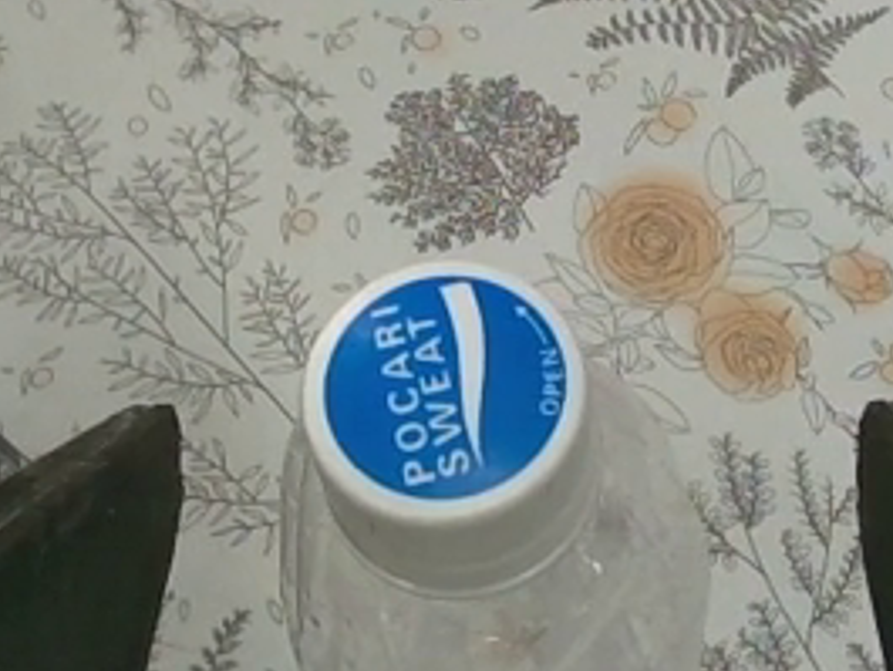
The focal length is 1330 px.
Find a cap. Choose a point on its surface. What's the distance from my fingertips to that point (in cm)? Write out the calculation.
Where the fingertips would meet: pixel (514, 438), depth ≈ 14.9 cm
Cap: pixel (446, 372), depth ≈ 13.3 cm
Forward = object depth − fingertip depth = 13.3 − 14.9 = -1.6 cm
Right of the fingertips ≈ -0.7 cm
Down from the fingertips ≈ -0.9 cm
Distance = √(forward² + right² + down²) = √((-1.6)² + (-0.7)² + (-0.9)²) = 2.0 cm
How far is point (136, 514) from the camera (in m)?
0.13
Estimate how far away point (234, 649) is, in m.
0.33
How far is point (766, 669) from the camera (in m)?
0.32
